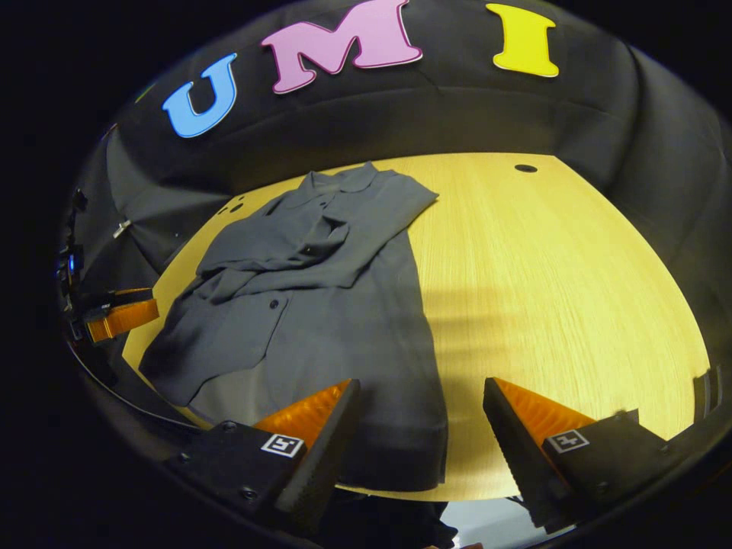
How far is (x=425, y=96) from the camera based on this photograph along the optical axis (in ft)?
1.43

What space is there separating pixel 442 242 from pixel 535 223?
155 mm

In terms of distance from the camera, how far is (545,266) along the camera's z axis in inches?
9.36

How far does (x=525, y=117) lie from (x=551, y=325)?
61.5 cm

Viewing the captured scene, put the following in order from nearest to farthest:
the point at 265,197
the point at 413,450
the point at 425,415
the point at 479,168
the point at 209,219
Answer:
1. the point at 413,450
2. the point at 425,415
3. the point at 479,168
4. the point at 265,197
5. the point at 209,219

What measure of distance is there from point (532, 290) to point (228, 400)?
1.262 ft

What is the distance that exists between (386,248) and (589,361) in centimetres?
28.4

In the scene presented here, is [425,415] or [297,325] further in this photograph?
[297,325]

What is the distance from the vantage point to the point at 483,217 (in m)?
0.34

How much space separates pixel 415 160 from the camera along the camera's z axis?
60.6 centimetres

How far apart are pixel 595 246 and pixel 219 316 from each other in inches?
22.79

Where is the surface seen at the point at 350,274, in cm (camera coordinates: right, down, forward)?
(-2.0, 0.0, 30.2)

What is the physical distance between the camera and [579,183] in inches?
14.11

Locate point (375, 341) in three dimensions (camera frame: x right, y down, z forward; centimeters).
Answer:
(0.8, 7.5, 23.3)

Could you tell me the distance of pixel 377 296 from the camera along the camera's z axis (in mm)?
278

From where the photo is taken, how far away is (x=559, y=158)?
48.0cm

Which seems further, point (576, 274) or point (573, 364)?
point (576, 274)

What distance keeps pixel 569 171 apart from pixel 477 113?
290 mm

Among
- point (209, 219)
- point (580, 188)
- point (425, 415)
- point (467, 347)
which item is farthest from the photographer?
point (209, 219)

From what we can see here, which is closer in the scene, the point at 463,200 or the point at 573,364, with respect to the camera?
the point at 573,364

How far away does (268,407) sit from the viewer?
20.8 centimetres

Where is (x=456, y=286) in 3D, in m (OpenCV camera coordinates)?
(0.100, 0.015, 0.258)

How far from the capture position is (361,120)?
53.0cm
